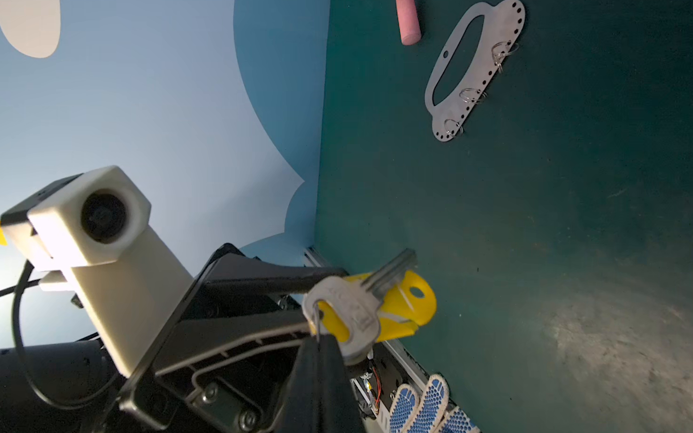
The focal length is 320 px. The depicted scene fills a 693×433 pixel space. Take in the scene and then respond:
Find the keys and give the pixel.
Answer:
(369, 302)

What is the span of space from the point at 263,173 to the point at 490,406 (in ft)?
1.831

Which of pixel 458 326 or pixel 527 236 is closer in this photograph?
pixel 527 236

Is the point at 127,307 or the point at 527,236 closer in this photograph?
the point at 127,307

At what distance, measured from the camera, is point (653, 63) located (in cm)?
22.0

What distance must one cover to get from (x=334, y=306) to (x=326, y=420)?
0.162 ft

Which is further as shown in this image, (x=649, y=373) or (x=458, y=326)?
(x=458, y=326)

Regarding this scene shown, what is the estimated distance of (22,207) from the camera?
0.120 meters

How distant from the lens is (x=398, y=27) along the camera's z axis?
1.466 ft

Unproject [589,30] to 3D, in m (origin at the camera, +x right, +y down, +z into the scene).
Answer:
(0.186, -0.135, 0.247)

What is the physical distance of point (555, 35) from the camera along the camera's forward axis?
269mm

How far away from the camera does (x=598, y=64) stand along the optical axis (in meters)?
0.245

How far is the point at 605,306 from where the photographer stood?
0.867ft

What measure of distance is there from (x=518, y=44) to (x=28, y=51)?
2.436 feet

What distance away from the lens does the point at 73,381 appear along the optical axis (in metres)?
0.163

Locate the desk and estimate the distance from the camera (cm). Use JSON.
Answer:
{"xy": [594, 253], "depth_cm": 26.6}

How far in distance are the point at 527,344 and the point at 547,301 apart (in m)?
0.045

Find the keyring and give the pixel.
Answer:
(478, 72)

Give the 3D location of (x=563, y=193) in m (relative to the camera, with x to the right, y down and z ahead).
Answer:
(0.176, -0.020, 0.279)

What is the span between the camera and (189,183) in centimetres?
65.1
